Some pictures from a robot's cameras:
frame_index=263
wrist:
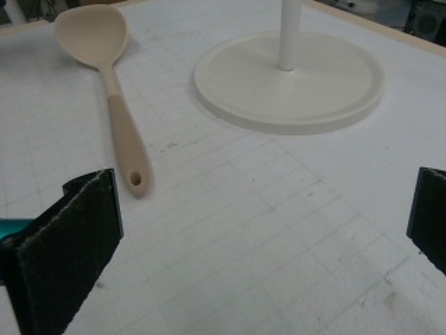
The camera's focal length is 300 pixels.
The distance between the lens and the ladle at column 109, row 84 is 34.5 centimeters.
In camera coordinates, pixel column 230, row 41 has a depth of 40.0 centimeters.
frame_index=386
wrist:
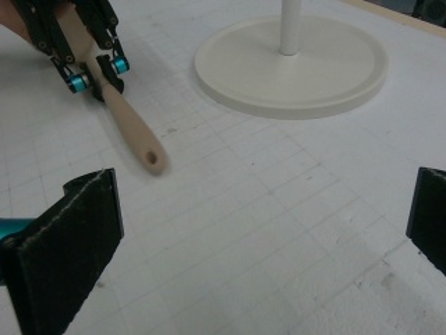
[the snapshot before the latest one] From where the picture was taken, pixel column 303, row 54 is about 35.9 centimeters away.
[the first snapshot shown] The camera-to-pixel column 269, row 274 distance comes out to 18.3 centimeters.
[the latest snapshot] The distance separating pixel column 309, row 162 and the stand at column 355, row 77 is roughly 11.7 centimeters.
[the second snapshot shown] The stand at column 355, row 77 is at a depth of 28.9 centimeters.
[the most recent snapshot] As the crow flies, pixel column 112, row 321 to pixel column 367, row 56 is 32.9 centimeters.
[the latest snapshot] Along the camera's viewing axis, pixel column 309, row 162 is 23.4 centimeters out.
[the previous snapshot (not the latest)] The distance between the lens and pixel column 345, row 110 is 27.4 centimeters.
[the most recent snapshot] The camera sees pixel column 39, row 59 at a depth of 39.6 centimeters.
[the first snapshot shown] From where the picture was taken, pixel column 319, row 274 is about 18.0 centimeters away.
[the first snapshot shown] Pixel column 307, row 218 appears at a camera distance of 20.9 centimeters.
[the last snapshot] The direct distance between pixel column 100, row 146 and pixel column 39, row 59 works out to 22.1 centimeters.
